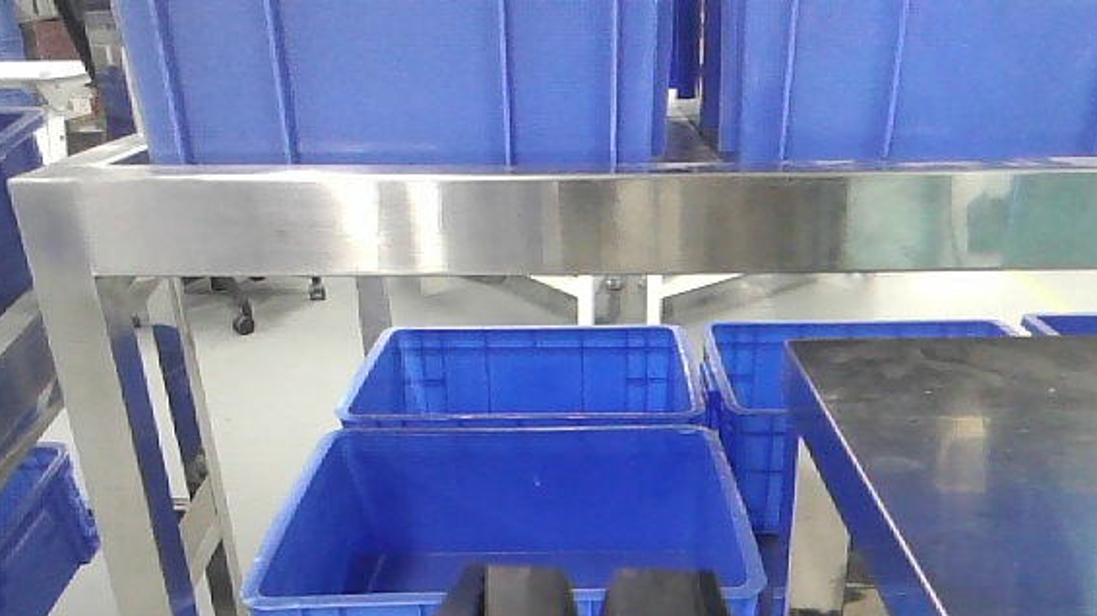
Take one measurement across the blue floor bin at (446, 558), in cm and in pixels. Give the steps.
Actual size: about 42.9 cm
Opposite edges: (251, 607), (732, 487)
Size in pixels = sqrt((732 - 251)^2 + (607 - 487)^2) = 496 px
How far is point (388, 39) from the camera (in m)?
0.559
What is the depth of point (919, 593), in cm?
36.2
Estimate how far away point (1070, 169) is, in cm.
53.8
